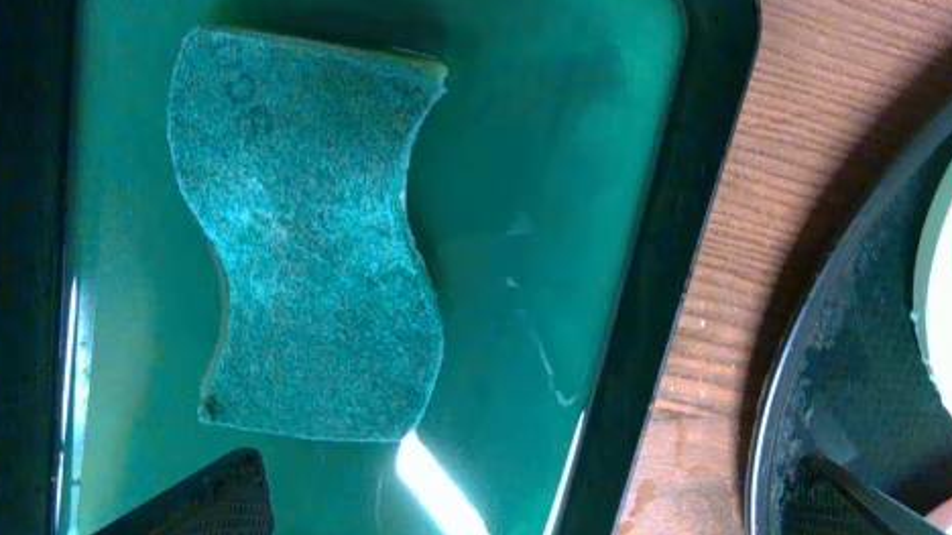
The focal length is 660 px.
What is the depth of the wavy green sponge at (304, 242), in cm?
19.0
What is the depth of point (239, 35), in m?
0.164
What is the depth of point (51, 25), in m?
0.171
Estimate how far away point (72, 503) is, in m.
0.217
